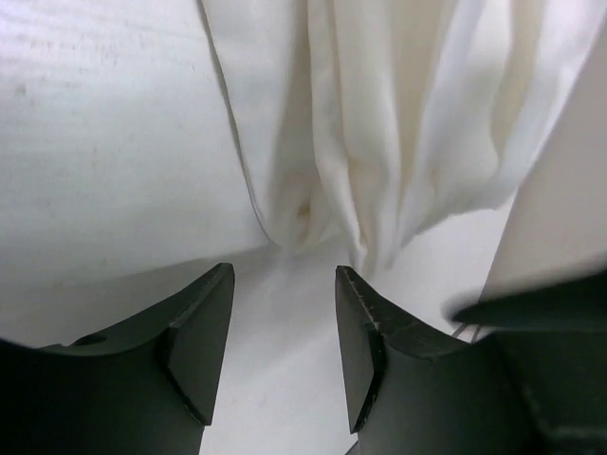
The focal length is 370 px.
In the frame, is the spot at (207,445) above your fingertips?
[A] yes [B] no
[B]
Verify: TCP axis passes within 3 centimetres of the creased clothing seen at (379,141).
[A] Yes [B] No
[B]
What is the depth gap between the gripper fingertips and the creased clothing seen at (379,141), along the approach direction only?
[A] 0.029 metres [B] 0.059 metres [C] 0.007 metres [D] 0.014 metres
[A]
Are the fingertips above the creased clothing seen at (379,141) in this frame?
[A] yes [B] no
[B]
